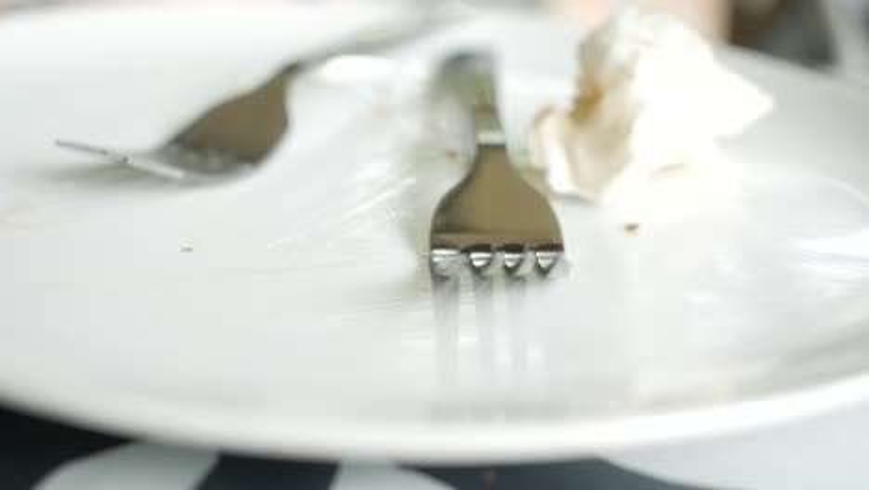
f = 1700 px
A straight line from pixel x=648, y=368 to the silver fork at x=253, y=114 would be 14.0 centimeters long.
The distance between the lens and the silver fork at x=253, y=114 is 40.4 centimeters.
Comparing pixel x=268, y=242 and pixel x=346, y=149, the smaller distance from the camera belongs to pixel x=268, y=242.
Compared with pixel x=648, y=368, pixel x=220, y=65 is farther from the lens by 14.8 centimeters.
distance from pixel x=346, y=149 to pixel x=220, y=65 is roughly 7.0 centimeters
